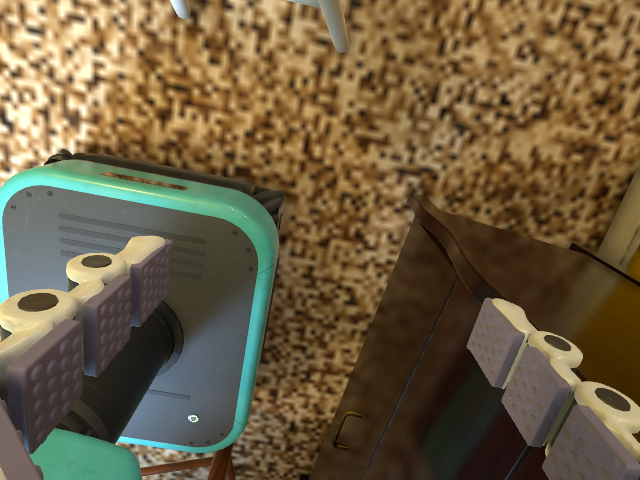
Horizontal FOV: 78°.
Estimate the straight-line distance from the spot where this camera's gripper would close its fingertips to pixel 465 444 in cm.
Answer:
36.6

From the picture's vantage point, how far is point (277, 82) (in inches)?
31.10

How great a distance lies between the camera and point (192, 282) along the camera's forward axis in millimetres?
680

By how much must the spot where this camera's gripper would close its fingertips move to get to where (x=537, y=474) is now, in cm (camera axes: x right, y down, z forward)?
(17.1, 16.6, 16.5)

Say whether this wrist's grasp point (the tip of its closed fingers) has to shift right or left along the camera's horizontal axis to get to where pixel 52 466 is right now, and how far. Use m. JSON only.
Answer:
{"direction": "left", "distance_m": 0.251}

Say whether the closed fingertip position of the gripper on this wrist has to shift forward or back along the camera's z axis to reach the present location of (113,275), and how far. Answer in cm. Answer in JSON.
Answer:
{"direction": "back", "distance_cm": 3.7}

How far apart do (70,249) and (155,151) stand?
28.0cm

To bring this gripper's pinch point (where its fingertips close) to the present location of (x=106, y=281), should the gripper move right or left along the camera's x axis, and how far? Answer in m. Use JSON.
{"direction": "left", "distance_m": 0.062}

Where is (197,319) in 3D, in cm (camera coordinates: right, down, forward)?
(-22.0, 14.3, 70.6)

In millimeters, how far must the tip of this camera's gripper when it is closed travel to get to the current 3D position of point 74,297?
81

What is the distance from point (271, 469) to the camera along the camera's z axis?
3.801ft

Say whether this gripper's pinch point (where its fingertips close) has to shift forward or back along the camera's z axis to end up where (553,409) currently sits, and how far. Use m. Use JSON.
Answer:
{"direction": "back", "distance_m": 0.042}

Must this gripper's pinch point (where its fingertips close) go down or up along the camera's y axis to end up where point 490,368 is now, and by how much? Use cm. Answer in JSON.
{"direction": "down", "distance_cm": 2.4}

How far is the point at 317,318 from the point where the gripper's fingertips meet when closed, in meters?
0.849

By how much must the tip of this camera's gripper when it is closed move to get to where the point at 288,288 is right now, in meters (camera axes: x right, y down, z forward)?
(-0.079, 0.097, 0.802)

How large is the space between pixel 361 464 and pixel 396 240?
460 mm

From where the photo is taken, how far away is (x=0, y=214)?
25.23 inches

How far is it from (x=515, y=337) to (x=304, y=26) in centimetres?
77.4

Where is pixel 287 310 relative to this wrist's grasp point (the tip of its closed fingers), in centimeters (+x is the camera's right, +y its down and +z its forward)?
(-8.3, 15.4, 82.4)

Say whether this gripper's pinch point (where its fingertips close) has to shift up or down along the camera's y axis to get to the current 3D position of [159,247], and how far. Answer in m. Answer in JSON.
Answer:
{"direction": "up", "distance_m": 0.018}
